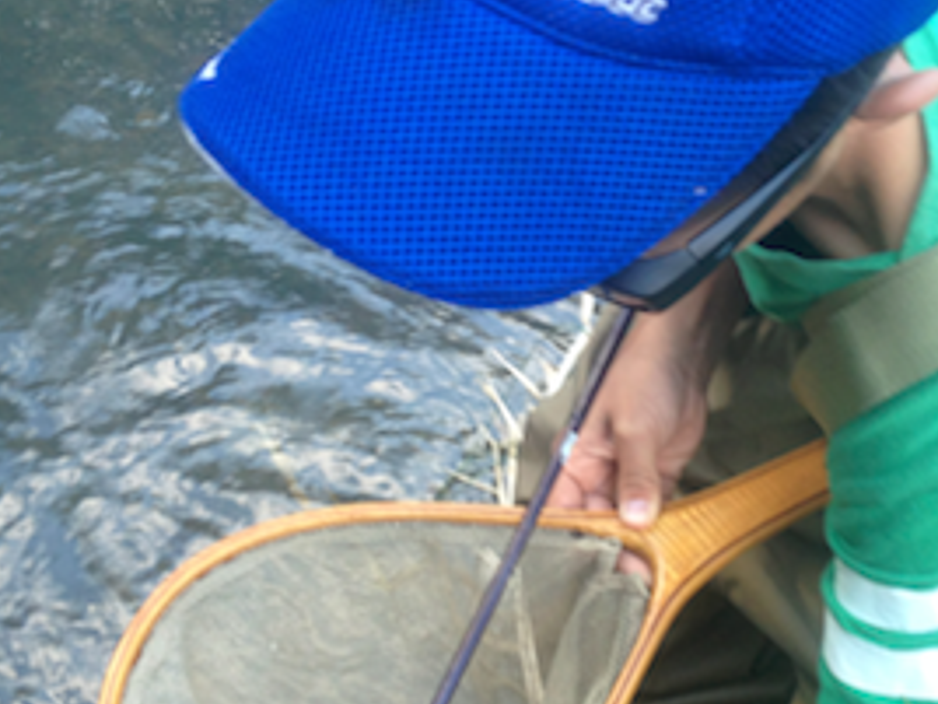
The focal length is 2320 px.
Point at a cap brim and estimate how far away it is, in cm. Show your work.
Location: (463, 131)
Edge pixels: (197, 82), (729, 180)
Apparent size = √((729 − 197)² + (180 − 82)²) = 541 px
Physical size ≈ 17.8 cm
Distance = focal length × physical size ÷ apparent size = 2320 × 17.8 ÷ 541 = 76.3 cm
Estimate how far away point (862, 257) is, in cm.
91.6
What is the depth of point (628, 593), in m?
1.028
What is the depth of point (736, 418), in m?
1.182
